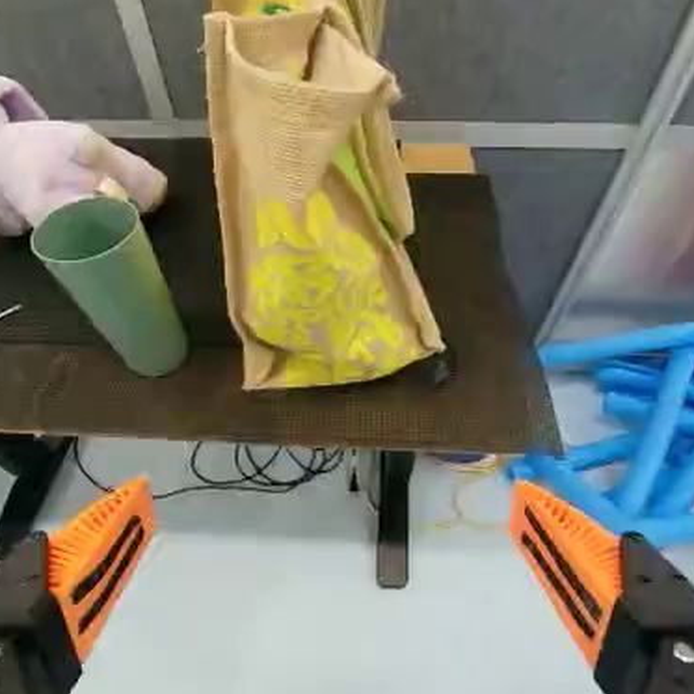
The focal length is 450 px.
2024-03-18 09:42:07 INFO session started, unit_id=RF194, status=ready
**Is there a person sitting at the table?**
No, nobody is sitting at the table.

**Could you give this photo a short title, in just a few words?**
Woven bags and a cup on a table

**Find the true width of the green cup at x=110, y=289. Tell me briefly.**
0.084 m

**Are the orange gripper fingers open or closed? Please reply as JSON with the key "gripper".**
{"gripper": "open"}

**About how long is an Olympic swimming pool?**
An Olympic swimming pool is 50 metres long.

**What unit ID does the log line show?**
The log line shows the unit ID RF194.

